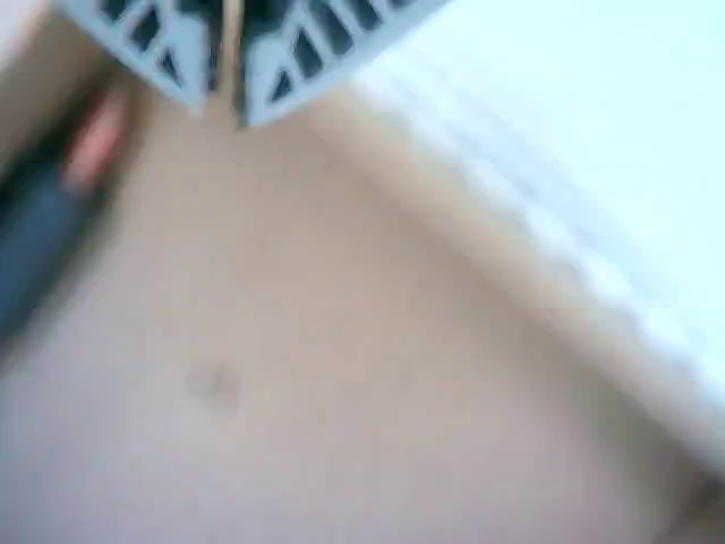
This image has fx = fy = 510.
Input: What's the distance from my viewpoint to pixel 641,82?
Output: Somewhere near 23.3 cm.
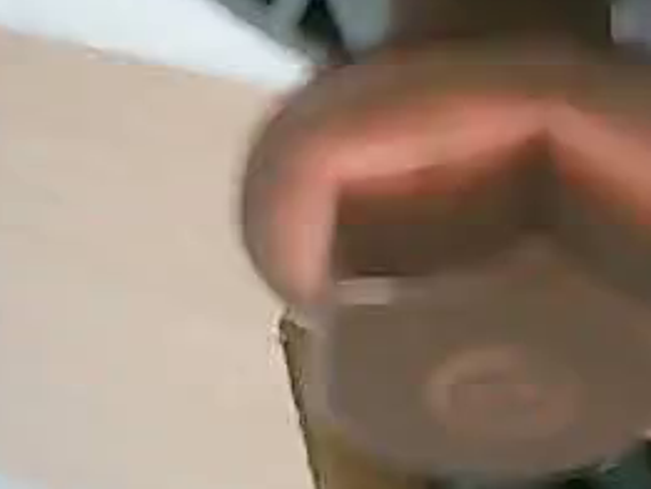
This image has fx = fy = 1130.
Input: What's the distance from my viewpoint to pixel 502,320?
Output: Somewhere near 7.7 cm.
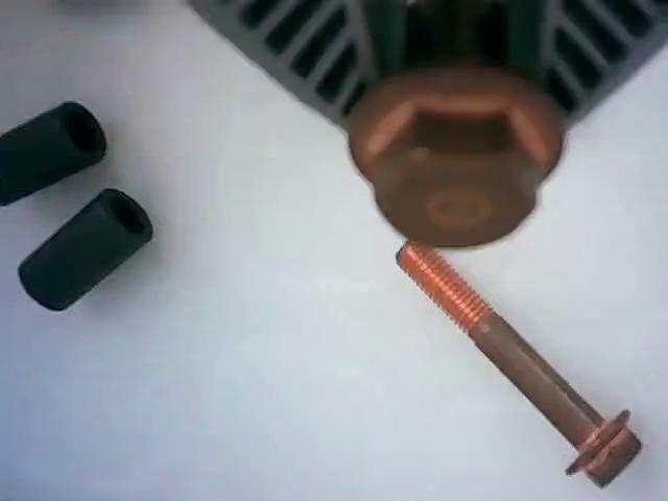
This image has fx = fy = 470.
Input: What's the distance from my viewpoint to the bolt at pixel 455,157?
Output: Somewhere near 6.6 cm.
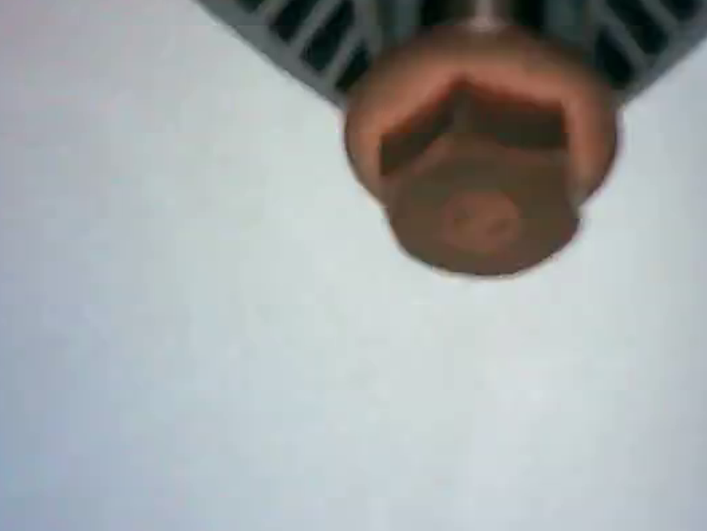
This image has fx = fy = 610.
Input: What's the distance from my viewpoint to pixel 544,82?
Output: Somewhere near 6.4 cm.
